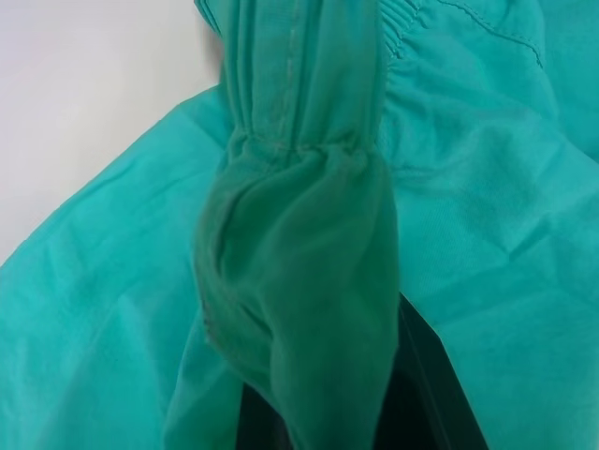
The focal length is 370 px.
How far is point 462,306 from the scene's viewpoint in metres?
0.091

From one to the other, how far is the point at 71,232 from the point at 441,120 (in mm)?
118

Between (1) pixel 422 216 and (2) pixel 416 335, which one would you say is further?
(1) pixel 422 216

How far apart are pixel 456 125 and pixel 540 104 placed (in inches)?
1.13

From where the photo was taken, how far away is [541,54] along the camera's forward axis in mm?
111

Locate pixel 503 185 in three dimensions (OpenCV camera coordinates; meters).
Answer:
(0.053, -0.011, 0.096)

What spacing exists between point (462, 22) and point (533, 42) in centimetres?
2.2

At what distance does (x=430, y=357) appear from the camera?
65 mm

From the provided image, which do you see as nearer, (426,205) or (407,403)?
(407,403)

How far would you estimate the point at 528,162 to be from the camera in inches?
3.82

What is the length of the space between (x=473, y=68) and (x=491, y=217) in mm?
47

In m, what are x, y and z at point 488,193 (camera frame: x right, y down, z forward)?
(0.049, -0.008, 0.096)

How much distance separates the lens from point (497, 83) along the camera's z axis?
108mm

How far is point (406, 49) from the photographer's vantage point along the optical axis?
108 millimetres

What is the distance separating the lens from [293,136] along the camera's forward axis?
0.253 ft

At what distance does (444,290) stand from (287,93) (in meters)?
0.061

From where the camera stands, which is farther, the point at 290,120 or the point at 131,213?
the point at 131,213

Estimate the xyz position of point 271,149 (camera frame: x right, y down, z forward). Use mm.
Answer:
(-6, -16, 77)

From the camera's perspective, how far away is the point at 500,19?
0.112m

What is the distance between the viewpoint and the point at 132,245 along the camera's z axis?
116 mm
